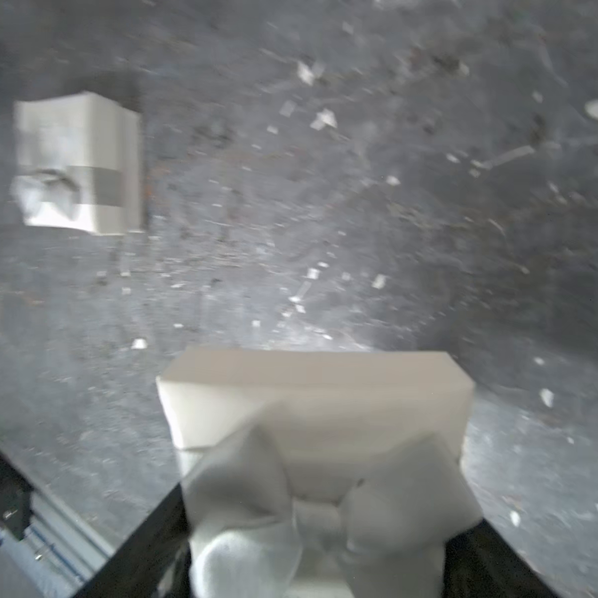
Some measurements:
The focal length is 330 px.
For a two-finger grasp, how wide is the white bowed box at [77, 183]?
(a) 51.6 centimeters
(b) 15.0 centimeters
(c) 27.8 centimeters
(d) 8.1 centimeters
(d) 8.1 centimeters
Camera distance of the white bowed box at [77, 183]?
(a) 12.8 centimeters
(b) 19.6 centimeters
(b) 19.6 centimeters
